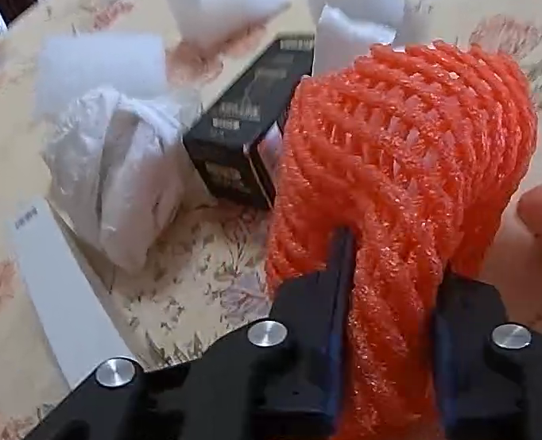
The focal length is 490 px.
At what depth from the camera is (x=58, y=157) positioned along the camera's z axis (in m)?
0.210

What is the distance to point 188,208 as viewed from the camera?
9.30 inches

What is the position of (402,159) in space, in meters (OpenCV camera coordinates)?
(0.030, -0.014, 0.109)

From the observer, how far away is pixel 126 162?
198 millimetres

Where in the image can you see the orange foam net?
[408,144]

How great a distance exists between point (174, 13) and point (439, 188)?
0.306m

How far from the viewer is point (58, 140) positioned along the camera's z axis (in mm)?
210

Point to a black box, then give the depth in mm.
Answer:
(253,118), 197 mm

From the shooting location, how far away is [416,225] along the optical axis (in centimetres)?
10.0

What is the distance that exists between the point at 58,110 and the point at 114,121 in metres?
0.095

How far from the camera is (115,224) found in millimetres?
201

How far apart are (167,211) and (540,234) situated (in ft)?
0.496

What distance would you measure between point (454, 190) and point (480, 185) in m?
0.012

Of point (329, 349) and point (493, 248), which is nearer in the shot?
point (329, 349)

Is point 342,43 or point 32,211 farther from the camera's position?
point 32,211

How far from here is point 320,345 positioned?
0.084m

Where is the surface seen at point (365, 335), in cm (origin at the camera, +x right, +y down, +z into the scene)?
(1.8, 2.3, 9.5)

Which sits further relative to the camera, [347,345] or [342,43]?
[342,43]

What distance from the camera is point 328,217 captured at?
12.0 cm
